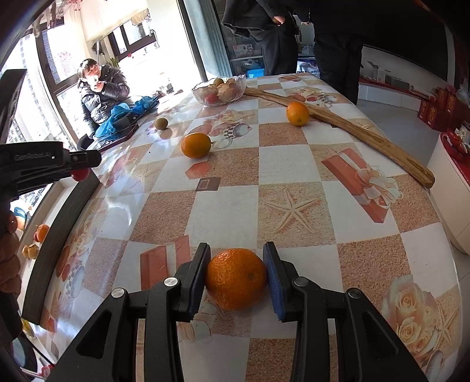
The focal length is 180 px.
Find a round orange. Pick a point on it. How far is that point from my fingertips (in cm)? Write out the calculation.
Where the fingertips would meet: at (238, 250), depth ~ 12.9 cm
Round orange: at (196, 143), depth ~ 20.6 cm
Forward = object depth - fingertip depth = 20.6 - 12.9 = 7.7 cm
Right of the fingertips ~ -4.9 cm
Down from the fingertips ~ -10.5 cm
Straight-line distance = sqrt(forward**2 + right**2 + down**2) = sqrt(7.7**2 + (-4.9)**2 + (-10.5)**2) = 13.9 cm
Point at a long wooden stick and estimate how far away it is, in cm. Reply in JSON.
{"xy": [377, 142], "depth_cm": 16.4}
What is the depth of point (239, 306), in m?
0.09
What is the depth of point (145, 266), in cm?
13.8
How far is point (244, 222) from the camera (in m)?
0.15
